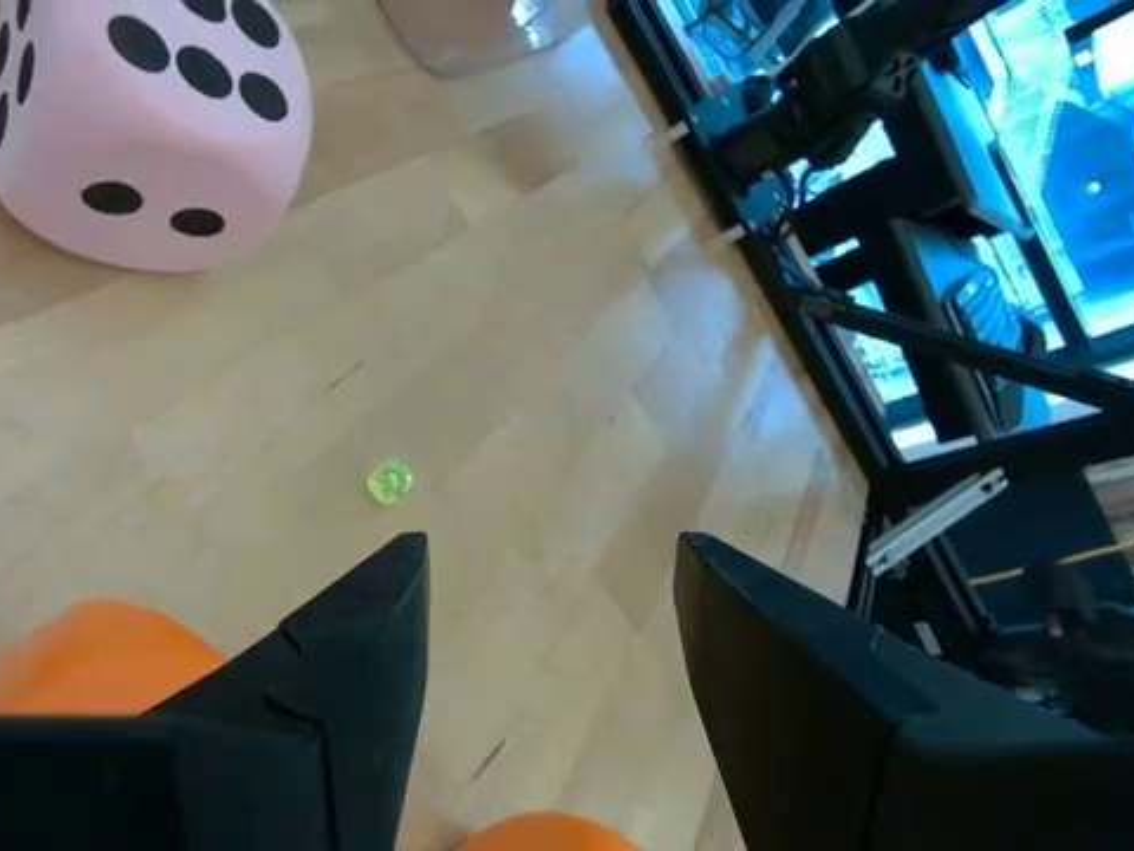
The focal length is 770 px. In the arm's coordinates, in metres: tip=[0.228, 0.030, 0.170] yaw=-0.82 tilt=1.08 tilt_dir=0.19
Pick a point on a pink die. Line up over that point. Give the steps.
Pink die: at (150, 91)
Spot straight below the gripper: (96, 700)
Offset right in the image ≈ -0.044 m (measured parallel to the ground, though from here the point appears right of the landing spot)
Offset up in the image ≈ 0.164 m
Image right, in the arm's axes = (cos(yaw), sin(yaw)) = (cos(-0.82), sin(-0.82)) = (0.682, -0.731)
Image up, in the arm's axes = (-sin(yaw), cos(yaw)) = (0.731, 0.682)
Move = offset right * image right + offset up * image up = -0.044 * (0.682, -0.731) + 0.164 * (0.731, 0.682) = (0.090, 0.144) m
New position = tip + move = (0.228, 0.030) + (0.090, 0.144) = (0.318, 0.174) m
Length of the move = sqrt(0.090^2 + 0.144^2) = 0.170 m
Lined up before moving (within 0.02 m)? 0.170 >= 0.02, so no
